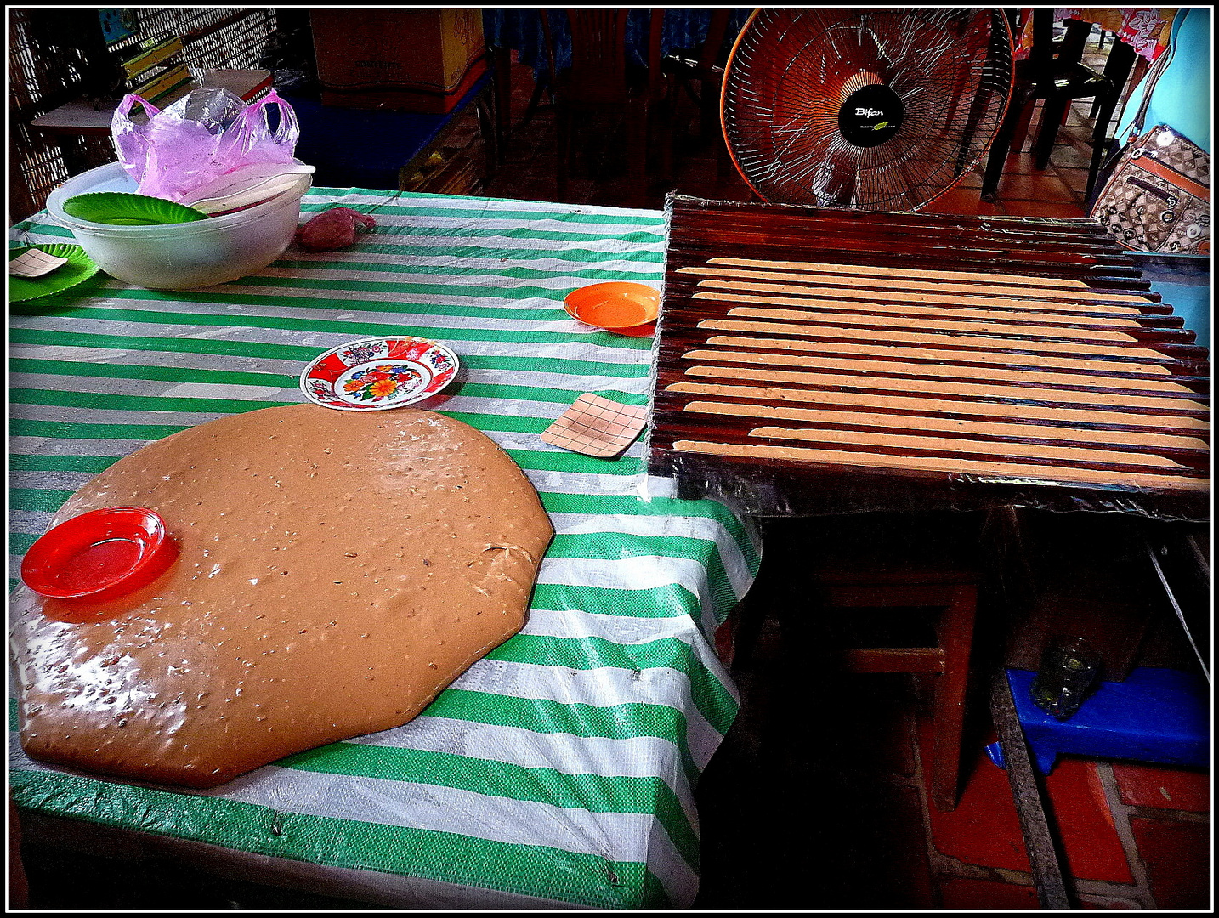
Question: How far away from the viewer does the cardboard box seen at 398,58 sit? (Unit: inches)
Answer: The depth is 89.9 in.

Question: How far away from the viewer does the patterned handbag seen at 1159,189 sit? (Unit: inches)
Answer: The depth is 67.5 in.

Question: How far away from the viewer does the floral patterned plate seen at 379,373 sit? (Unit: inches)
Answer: The depth is 44.8 in.

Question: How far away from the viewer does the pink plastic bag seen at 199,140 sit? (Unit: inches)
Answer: The depth is 48.7 in.

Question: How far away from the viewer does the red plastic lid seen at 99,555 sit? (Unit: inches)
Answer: The depth is 35.8 in.

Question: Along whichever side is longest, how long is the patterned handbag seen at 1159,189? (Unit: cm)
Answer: close to 33.4 cm

